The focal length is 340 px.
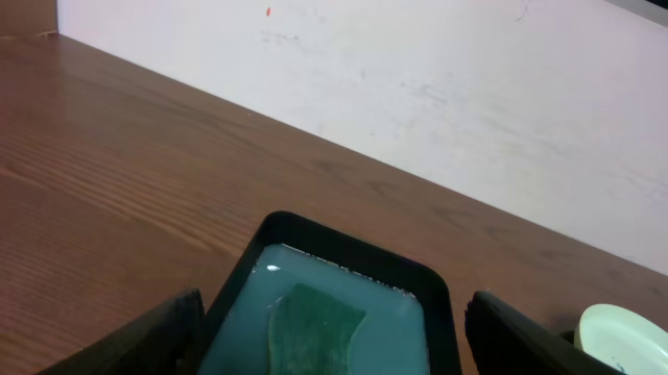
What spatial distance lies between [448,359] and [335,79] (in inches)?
17.18

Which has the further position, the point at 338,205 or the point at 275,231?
the point at 338,205

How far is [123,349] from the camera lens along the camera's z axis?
0.061 m

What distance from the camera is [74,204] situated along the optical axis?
0.973 ft

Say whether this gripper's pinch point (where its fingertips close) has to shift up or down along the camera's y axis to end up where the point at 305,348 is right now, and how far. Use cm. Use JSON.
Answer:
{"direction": "down", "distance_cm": 8.4}

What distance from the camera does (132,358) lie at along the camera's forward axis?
63 mm

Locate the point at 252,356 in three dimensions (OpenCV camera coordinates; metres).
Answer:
(-0.060, 0.121, 0.243)

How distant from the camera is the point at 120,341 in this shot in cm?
6.3

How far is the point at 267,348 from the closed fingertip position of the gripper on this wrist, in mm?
183

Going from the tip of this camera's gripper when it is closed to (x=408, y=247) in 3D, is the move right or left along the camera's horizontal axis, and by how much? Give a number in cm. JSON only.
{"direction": "right", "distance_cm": 9.3}

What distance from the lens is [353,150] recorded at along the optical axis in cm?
61.1

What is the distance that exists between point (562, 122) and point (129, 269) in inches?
24.74

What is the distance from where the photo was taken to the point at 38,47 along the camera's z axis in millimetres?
503

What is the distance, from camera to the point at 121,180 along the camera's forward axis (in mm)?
341

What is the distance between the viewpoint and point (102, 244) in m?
0.276

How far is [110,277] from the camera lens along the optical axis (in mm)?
255

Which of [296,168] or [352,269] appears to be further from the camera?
[296,168]

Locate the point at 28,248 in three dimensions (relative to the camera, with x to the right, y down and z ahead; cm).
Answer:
(-22.9, 4.5, 25.0)

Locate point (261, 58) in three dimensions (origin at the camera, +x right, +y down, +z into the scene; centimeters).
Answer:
(-12.1, -21.2, 55.0)

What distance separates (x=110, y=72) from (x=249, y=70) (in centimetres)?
21.2

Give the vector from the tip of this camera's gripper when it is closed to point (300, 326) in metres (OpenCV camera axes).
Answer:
(-0.027, 0.074, 0.169)

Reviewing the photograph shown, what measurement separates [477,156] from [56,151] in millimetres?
589

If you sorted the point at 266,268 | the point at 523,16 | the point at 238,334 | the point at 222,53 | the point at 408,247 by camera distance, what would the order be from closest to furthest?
the point at 238,334 → the point at 266,268 → the point at 408,247 → the point at 523,16 → the point at 222,53

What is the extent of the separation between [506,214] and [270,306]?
50.9 cm

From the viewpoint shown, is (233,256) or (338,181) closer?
(233,256)

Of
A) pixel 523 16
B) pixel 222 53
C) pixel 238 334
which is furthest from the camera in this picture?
pixel 222 53

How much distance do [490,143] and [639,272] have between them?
39.6 centimetres
